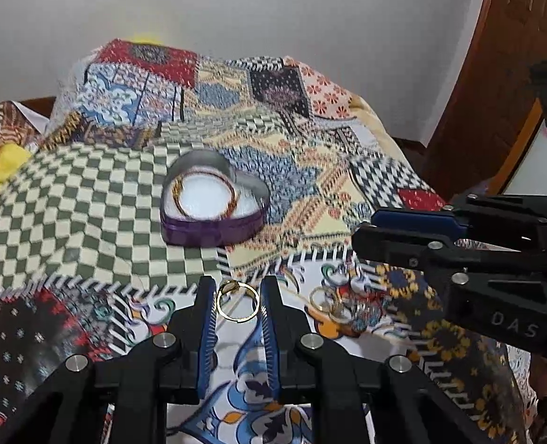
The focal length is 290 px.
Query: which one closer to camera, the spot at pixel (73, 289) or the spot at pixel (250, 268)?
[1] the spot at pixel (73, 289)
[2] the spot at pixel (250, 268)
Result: 1
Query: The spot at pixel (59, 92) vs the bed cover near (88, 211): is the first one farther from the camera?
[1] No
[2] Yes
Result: 2
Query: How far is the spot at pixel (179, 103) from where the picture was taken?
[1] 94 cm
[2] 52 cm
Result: 2
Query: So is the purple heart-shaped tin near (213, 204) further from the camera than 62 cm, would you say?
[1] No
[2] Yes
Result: 1
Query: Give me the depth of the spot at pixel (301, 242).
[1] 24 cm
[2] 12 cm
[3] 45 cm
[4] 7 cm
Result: 1
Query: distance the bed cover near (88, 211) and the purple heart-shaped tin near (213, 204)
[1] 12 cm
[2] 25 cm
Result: 1
